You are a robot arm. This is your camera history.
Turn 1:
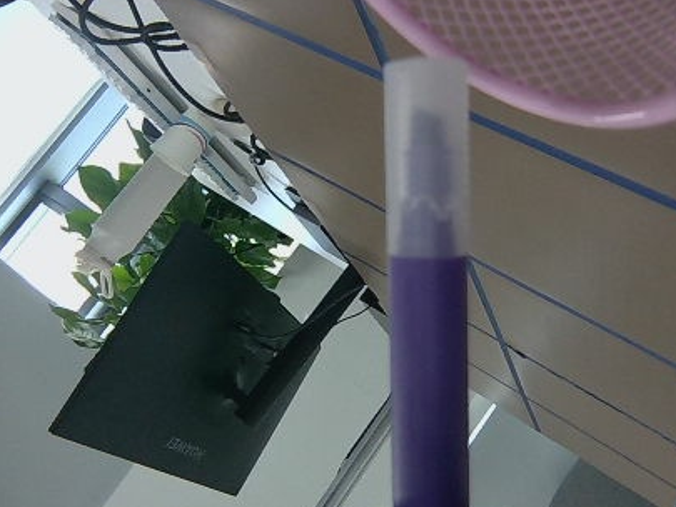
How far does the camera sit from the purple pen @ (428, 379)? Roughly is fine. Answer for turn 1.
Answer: 0.14 m
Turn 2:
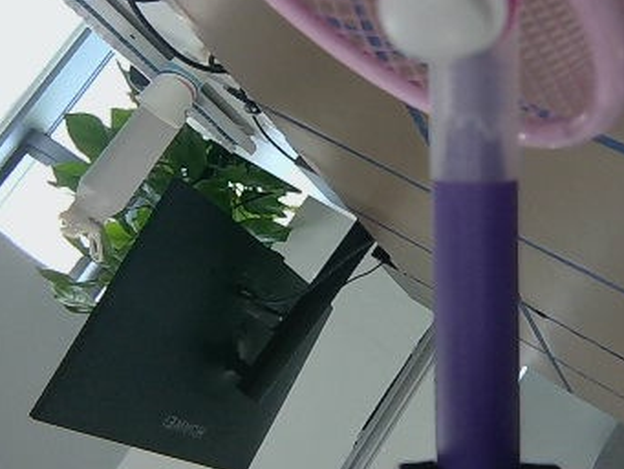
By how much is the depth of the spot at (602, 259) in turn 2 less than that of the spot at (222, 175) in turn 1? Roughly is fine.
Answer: 0.82 m
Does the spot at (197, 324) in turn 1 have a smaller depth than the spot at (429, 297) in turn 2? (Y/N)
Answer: Y
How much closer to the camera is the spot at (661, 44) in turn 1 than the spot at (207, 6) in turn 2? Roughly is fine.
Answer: 0.45 m
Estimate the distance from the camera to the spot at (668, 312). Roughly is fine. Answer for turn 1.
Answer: 0.49 m
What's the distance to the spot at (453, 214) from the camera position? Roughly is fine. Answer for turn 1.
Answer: 0.14 m
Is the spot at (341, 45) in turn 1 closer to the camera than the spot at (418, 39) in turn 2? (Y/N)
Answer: N
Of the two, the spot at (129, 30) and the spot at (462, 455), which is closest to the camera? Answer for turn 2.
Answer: The spot at (462, 455)
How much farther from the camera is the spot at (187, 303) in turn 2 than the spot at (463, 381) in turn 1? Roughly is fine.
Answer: 1.00 m
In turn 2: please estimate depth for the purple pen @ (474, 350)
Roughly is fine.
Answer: 0.14 m
